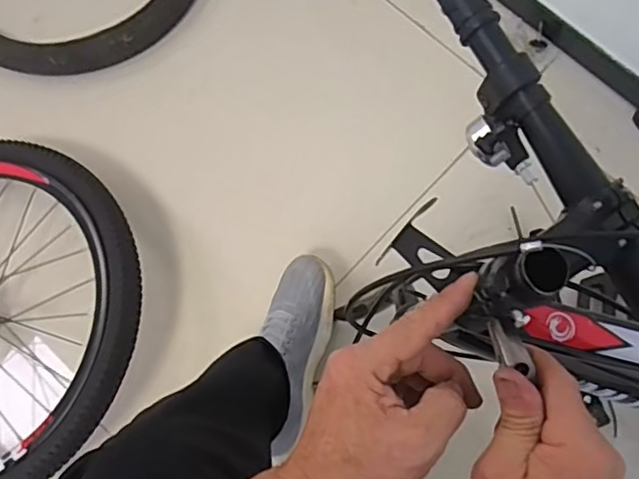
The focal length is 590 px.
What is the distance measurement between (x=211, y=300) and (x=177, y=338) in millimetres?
76

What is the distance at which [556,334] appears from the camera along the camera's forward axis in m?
0.416

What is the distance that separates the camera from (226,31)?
3.342ft

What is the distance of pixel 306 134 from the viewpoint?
96.2 cm

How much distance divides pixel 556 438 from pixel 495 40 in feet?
0.760

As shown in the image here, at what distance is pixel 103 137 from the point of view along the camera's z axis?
0.917 metres

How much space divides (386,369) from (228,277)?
1.969 feet

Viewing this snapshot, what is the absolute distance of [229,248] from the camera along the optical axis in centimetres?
90.8

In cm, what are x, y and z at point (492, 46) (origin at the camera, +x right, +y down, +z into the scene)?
(10.5, -11.5, 35.5)

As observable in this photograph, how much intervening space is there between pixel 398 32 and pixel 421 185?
0.832 ft

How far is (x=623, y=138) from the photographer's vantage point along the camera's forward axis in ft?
2.964

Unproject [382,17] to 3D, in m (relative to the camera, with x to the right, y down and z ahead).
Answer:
(0.108, -0.359, 0.988)

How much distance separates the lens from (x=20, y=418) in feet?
2.850

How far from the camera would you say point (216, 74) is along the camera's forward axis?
38.98 inches

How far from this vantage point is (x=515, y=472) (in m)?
0.289

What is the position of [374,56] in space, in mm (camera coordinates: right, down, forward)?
(94, -292, 975)

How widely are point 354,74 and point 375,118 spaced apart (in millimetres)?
86

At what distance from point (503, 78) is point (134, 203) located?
26.62 inches
